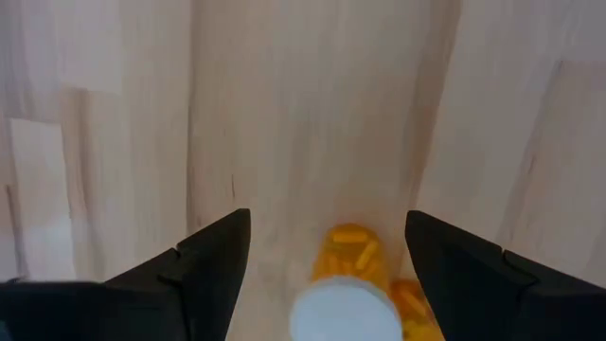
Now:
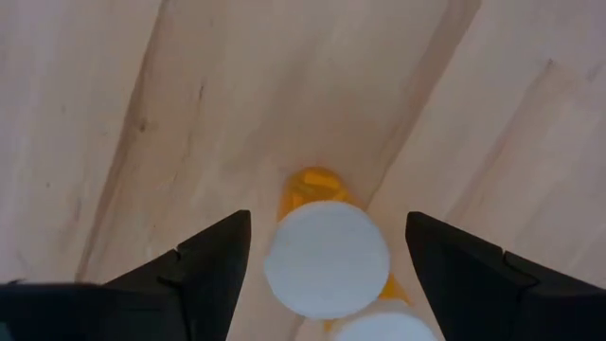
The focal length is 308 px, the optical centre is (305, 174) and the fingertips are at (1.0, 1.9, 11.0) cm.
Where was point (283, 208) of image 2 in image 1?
[318, 269]
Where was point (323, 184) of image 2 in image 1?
[349, 239]
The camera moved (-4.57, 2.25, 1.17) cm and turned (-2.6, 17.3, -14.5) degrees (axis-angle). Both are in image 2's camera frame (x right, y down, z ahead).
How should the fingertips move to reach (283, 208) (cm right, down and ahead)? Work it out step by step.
In image 1: (318, 269)
Lens distortion: small
Without the rotation = (318, 269) rotated by (2.6, -17.3, 14.5) degrees = (201, 246)
Shift in x = 201 - 283 = -82 px
Pixels from centre = 201 - 305 = -104 px
Depth = (focal length * move right - pixels from centre * move ahead) / shift = (308 * (-4.57) - (-104) * 1.17) / (-82) = (-1407.56 - (-121.68)) / (-82) = -1285.88 / (-82) = 15.7 cm
Right of the camera = (x - centre x) * depth / focal length = (283 - 305) * 15.7 / 308 = -1.1 cm
Down from the camera = (y - centre y) * depth / focal length = (208 - 174) * 15.7 / 308 = 1.7 cm
Offset = (right, down, depth) - fingertips = (-1.1, 1.7, 15.7) - (1.0, 1.9, 11.0) = (-2.1, -0.2, 4.7) cm
Would closing now pinch that exact spot? no
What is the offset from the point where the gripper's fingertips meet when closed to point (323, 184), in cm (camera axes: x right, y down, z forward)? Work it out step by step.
In image 1: (349, 239)
Lens distortion: small
Without the rotation = (349, 239) rotated by (2.6, -17.3, 14.5) degrees = (240, 222)
Shift in x = 240 - 323 = -83 px
Pixels from centre = 240 - 305 = -65 px
Depth = (focal length * move right - pixels from centre * move ahead) / shift = (308 * (-4.57) - (-65) * 1.17) / (-83) = (-1407.56 - (-76.05)) / (-83) = -1331.51 / (-83) = 16.0 cm
Right of the camera = (x - centre x) * depth / focal length = (323 - 305) * 16.0 / 308 = 0.9 cm
Down from the camera = (y - centre y) * depth / focal length = (184 - 174) * 16.0 / 308 = 0.5 cm
Offset = (right, down, depth) - fingertips = (0.9, 0.5, 16.0) - (1.0, 1.9, 11.0) = (-0.1, -1.4, 5.0) cm
Would closing now pinch that exact spot? no
